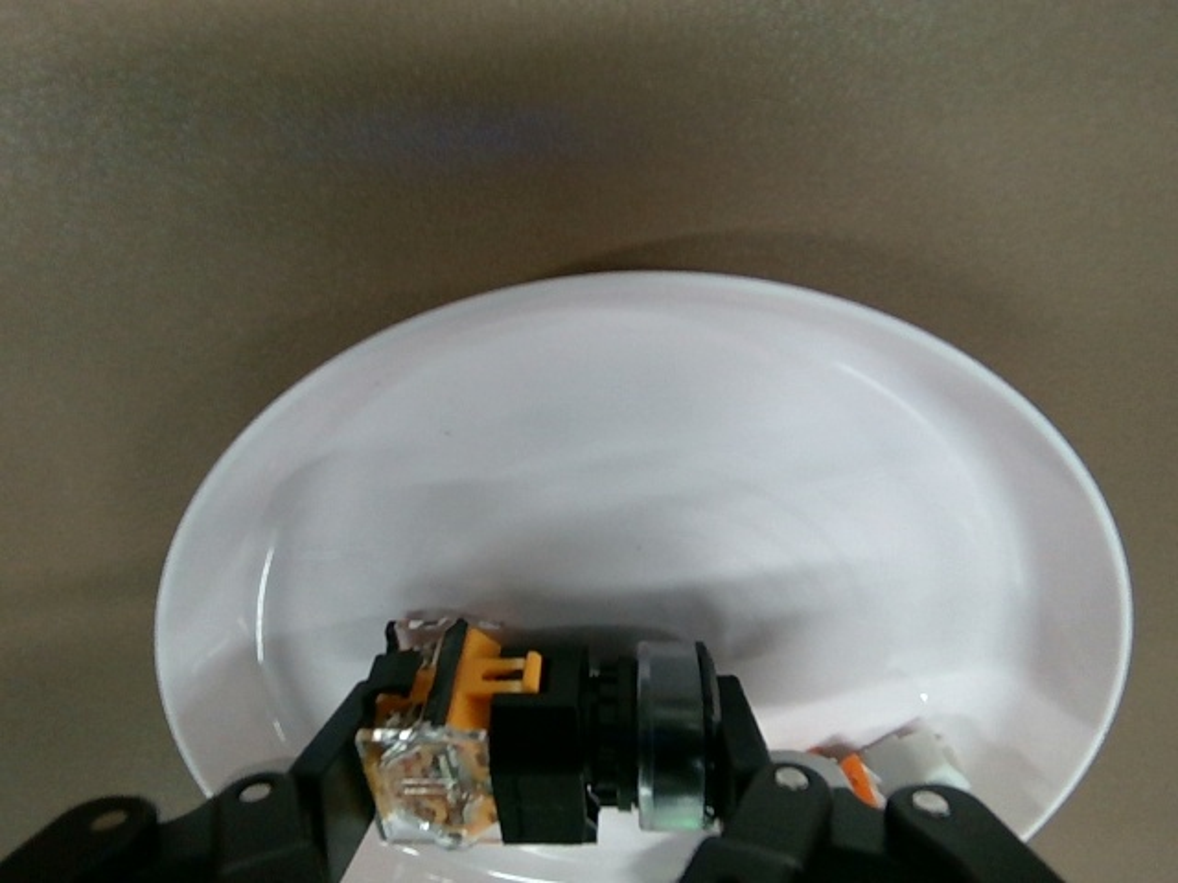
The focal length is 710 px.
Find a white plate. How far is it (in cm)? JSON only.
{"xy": [762, 470], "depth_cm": 13.1}
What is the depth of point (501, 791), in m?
0.127
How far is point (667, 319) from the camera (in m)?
0.115
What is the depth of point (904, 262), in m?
0.117
